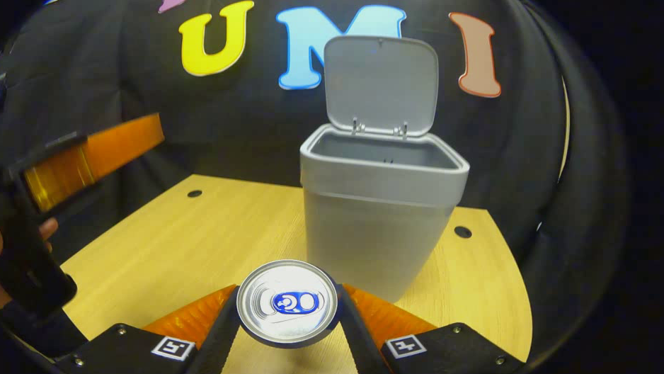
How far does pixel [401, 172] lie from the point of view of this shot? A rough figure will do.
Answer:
about 21 cm
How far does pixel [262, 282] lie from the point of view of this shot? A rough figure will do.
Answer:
about 12 cm
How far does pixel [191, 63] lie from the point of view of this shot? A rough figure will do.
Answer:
about 51 cm
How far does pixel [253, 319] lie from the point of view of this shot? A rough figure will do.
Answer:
about 10 cm
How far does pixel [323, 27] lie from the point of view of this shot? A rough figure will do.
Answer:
about 44 cm
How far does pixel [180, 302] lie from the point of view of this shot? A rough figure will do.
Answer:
about 29 cm
